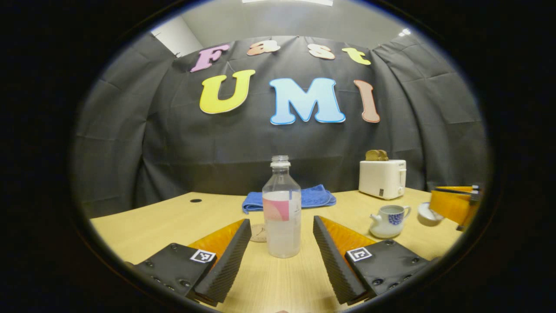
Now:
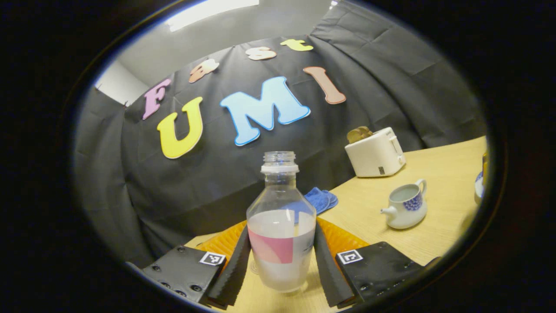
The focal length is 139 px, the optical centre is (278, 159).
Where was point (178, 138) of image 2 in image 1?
[219, 97]
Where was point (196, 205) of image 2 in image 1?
[207, 163]
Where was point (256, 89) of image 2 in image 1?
[306, 82]
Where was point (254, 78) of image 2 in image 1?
[307, 72]
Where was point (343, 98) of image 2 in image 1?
[377, 119]
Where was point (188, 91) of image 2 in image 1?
[243, 62]
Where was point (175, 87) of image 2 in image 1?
[232, 53]
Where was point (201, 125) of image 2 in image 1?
[246, 94]
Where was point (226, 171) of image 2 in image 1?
[251, 143]
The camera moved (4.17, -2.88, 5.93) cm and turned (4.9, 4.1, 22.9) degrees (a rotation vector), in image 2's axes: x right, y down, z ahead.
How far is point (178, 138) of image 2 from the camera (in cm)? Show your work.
Same point in image 1: (219, 97)
Lens distortion: too large to triangulate
Depth ≈ 59.5 cm
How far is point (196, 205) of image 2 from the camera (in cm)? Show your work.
Same point in image 1: (207, 163)
Lens distortion: too large to triangulate
Depth ≈ 56.5 cm
